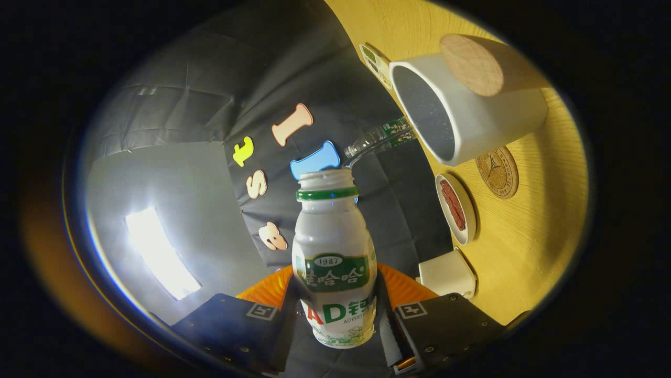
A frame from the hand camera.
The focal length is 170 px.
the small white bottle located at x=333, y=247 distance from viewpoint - 9.2 cm
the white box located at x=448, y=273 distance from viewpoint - 31.6 cm
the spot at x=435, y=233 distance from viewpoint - 65.6 cm
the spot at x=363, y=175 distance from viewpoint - 75.9 cm
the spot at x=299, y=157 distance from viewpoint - 88.6 cm
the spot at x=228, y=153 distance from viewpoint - 113.7 cm
